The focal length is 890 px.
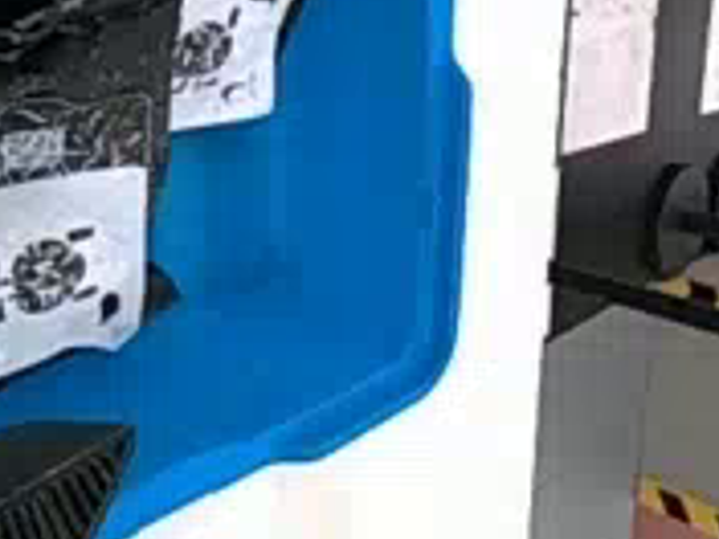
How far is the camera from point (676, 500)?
2.595 meters

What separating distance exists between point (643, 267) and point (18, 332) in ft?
7.540

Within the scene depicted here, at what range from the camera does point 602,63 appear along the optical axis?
77.02 inches

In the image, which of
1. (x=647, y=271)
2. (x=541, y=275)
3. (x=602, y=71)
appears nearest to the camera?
(x=541, y=275)

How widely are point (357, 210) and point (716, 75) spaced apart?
2403 mm

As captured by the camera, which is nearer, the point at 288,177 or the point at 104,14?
the point at 104,14

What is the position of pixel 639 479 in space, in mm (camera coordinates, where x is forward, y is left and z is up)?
(2669, -852, -638)

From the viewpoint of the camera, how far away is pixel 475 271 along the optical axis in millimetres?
463

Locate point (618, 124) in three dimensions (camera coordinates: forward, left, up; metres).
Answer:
(2.081, -0.632, 0.353)

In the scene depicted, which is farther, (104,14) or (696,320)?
(696,320)

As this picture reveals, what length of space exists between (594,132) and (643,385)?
88.1 centimetres

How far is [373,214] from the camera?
0.327 metres

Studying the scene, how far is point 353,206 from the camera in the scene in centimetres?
33.2

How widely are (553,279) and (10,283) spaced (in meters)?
1.612

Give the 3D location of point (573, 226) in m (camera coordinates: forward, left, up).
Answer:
(2.051, -0.508, 0.102)

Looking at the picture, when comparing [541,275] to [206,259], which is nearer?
[206,259]

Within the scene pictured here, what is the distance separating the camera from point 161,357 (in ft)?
1.018

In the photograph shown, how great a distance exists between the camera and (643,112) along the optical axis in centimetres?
215.8

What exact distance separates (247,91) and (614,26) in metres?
1.847

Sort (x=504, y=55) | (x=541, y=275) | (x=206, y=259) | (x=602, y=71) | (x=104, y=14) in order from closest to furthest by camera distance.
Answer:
(x=104, y=14) → (x=206, y=259) → (x=504, y=55) → (x=541, y=275) → (x=602, y=71)

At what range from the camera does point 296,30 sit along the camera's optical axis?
32.3 centimetres

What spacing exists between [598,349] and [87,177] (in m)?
2.176

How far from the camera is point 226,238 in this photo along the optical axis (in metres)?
0.345
